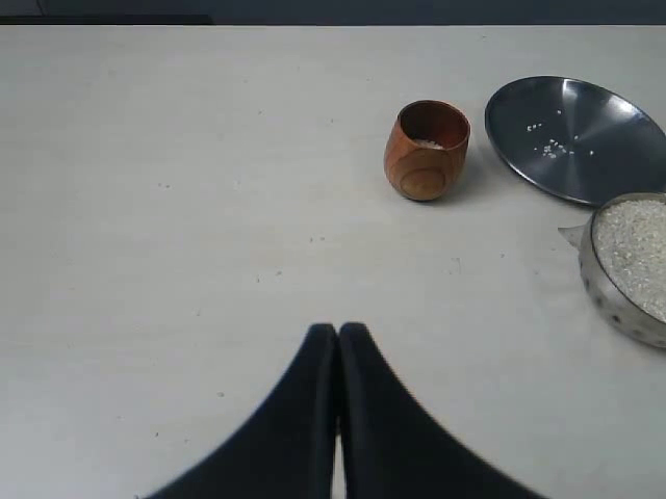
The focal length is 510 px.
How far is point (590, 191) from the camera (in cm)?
52.3
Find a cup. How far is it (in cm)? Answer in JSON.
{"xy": [427, 161], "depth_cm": 44.9}
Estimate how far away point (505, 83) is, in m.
0.63
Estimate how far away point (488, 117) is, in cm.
56.2
